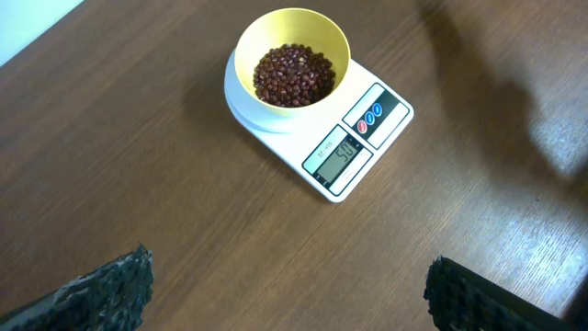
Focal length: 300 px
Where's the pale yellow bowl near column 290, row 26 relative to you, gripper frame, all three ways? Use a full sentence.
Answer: In gripper coordinates, the offset from the fingertips to the pale yellow bowl is 4 millimeters left, 66 millimeters up and 302 millimeters forward.
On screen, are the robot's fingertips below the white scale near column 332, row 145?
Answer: Yes.
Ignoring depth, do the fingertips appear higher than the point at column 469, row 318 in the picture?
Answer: Yes.
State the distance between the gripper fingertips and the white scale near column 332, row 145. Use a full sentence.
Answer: The gap between the jaw tips and the white scale is about 262 millimeters.
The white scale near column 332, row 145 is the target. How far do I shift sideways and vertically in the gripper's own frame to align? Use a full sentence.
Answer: In the tool frame, pointing the fingers straight at the white scale near column 332, row 145 calls for a shift of 44 millimeters right and 59 millimeters down.
